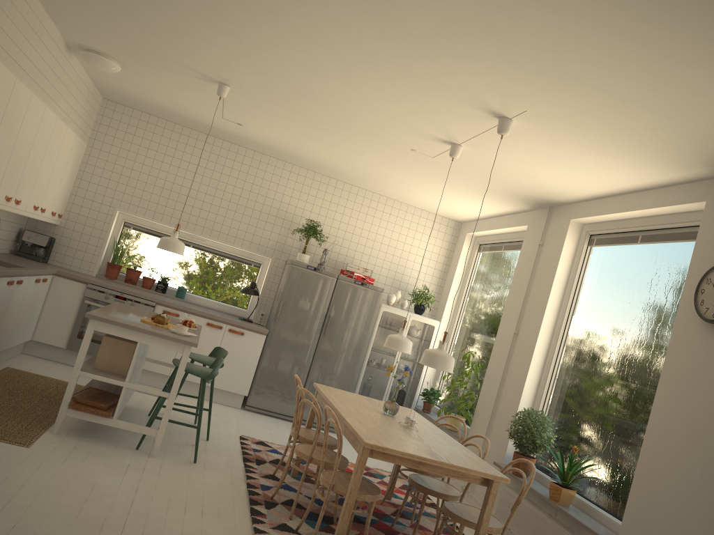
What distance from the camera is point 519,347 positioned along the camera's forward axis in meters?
5.66

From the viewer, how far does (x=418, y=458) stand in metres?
3.41

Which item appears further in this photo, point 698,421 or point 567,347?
point 567,347

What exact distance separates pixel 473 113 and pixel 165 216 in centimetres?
432

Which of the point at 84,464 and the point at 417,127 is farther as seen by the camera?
the point at 417,127

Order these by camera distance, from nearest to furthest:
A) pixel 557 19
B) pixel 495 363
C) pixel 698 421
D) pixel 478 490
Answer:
pixel 557 19
pixel 698 421
pixel 478 490
pixel 495 363

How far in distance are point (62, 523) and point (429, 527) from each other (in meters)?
2.70

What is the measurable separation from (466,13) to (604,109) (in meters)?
1.08

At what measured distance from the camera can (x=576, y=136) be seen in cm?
397

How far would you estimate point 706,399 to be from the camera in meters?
3.50

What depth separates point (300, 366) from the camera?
700 cm

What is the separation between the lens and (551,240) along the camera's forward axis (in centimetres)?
571

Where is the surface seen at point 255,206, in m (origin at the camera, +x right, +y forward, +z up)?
(-1.22, 7.41, 0.68)

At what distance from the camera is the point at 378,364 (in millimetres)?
7269

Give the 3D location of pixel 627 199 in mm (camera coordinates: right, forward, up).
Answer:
(2093, 4790, 491)

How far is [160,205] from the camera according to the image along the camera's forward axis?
282 inches

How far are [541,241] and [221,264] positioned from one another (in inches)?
149

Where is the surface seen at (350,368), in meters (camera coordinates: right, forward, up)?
(-0.08, 7.13, -1.21)

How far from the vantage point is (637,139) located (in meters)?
3.72

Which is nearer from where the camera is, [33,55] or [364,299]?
[33,55]

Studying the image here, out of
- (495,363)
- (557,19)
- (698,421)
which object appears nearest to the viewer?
(557,19)

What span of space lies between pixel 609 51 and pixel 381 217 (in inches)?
197

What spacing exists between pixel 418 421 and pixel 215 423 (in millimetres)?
2223
